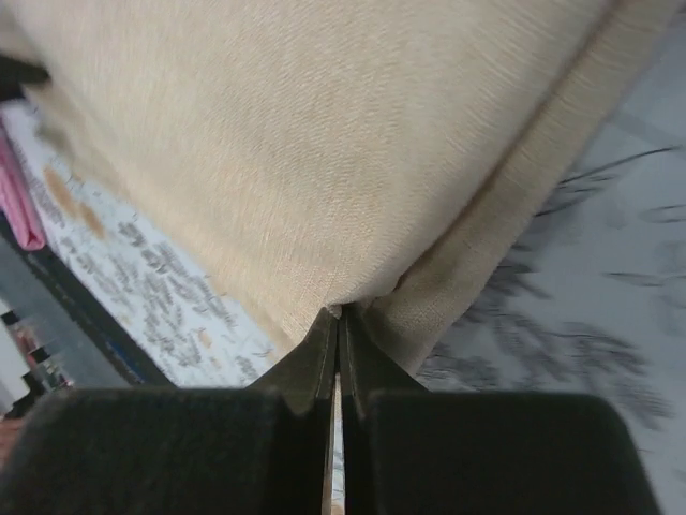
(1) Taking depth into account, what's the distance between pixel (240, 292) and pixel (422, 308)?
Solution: ~10.0 cm
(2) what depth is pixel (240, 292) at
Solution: ~19.4 cm
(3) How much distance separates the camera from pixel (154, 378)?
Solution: ~38.4 cm
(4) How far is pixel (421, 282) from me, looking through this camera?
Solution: ~12.2 cm
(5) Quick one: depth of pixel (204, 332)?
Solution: ~25.6 cm
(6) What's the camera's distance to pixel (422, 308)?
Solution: ~12.3 cm
